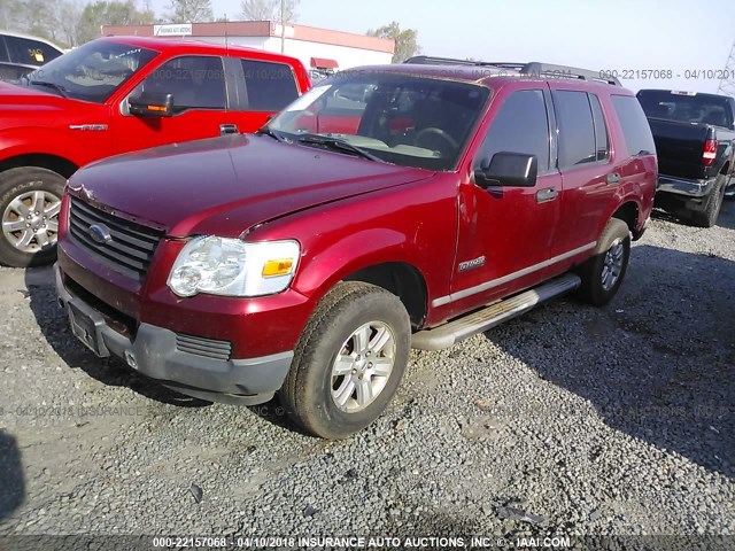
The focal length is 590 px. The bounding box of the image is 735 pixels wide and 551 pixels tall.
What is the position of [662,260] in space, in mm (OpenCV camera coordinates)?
(3563, -188, 7094)

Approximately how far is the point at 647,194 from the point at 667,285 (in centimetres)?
125

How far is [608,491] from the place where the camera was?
2842mm

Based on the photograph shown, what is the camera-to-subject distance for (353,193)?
112 inches

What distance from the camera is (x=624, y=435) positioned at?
3328 millimetres

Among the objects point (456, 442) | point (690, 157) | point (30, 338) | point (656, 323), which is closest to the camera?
point (456, 442)

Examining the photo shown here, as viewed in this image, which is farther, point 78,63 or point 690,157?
point 690,157

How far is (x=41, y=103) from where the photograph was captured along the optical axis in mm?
4602

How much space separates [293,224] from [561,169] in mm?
2376

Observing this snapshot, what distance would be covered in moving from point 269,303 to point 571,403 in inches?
85.0

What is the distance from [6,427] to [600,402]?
3.33 m

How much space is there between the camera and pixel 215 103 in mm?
5578

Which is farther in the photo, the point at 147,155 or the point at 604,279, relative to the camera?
the point at 604,279

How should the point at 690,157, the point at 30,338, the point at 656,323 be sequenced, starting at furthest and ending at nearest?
1. the point at 690,157
2. the point at 656,323
3. the point at 30,338

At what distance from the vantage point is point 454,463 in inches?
116

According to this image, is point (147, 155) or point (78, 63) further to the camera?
point (78, 63)

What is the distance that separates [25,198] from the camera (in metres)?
4.51

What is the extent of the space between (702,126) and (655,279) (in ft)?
12.3

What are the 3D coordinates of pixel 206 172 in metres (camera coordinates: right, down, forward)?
(-0.83, -0.53, 3.00)

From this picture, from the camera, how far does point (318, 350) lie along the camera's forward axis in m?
2.66

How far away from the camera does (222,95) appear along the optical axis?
18.5 feet

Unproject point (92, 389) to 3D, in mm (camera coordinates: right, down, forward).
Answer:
(-1523, 633, 3248)

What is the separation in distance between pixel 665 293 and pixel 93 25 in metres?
69.2
